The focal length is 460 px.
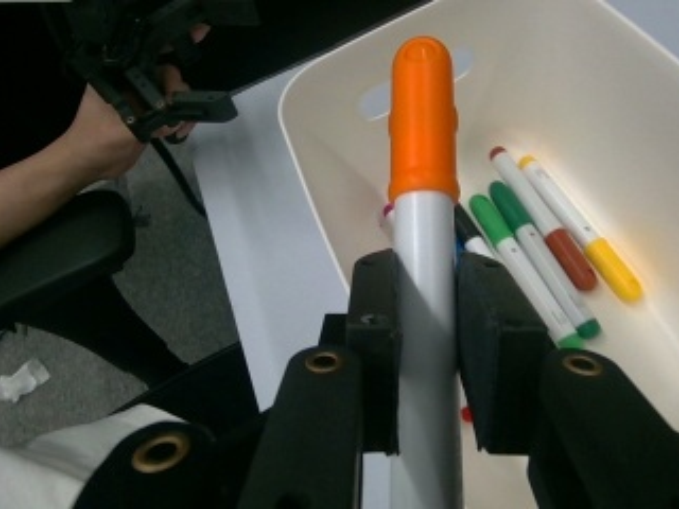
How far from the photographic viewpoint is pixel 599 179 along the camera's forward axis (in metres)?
0.302

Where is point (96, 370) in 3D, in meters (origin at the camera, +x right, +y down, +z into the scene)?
(-0.624, 0.299, 1.245)

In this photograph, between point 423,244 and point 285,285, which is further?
point 285,285

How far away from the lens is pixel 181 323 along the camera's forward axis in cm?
123.7

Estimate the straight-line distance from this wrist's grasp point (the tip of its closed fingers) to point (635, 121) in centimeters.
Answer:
21.4

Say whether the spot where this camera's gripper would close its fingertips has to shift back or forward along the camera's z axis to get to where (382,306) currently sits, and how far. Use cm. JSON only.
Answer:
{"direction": "back", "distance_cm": 3.2}

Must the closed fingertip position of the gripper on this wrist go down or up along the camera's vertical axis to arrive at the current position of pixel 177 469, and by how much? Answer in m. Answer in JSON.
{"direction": "down", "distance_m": 0.018}

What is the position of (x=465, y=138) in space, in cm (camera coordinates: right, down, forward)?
(9.9, -9.1, 35.4)

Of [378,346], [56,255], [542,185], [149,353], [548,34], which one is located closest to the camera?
[378,346]

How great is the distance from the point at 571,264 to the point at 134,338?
0.491m

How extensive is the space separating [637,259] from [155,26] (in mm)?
387

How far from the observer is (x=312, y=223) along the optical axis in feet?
1.313

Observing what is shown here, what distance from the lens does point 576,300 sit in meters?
0.287

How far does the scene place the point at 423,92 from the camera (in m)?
0.117

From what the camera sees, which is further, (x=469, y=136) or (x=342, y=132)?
(x=469, y=136)

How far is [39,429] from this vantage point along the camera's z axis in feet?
3.976

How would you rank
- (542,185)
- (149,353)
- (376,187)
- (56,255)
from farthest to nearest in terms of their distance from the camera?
(149,353)
(56,255)
(376,187)
(542,185)

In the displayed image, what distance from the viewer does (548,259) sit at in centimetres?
30.2

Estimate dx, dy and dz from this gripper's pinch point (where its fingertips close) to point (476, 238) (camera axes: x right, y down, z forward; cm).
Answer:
(8.0, -1.8, 21.4)

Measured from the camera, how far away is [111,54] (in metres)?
0.345

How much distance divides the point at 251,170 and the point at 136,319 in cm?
24.6

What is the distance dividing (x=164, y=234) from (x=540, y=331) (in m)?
1.435

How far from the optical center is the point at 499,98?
1.079 ft

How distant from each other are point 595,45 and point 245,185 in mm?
307

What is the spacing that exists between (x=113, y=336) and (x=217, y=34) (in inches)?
13.66

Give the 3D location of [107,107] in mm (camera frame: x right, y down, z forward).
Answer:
(-179, -115, 374)

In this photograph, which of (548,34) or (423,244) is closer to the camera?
(423,244)
